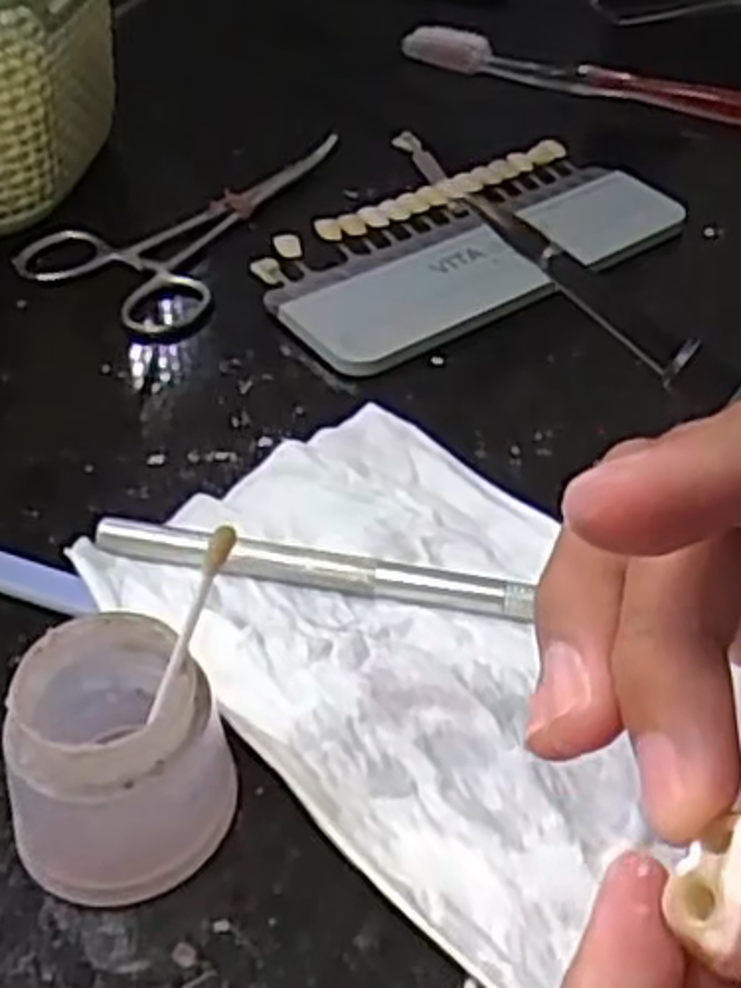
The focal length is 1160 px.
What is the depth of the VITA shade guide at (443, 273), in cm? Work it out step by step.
Edge pixels: (277, 323), (651, 186)
Physical span ≈ 13.3 cm
Span in pixels = √((651 - 277)² + (323 - 186)²) = 398 px
Depth = focal length × physical span / span in pixels = 1160 × 13.3 / 398 = 38.8 cm
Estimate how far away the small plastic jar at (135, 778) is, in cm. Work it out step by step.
Edge pixels: (120, 612), (120, 906)
Physical span ≈ 5.4 cm
Span in pixels = 906 - 612 = 294 px
Depth = focal length × physical span / span in pixels = 1160 × 5.4 / 294 = 21.3 cm
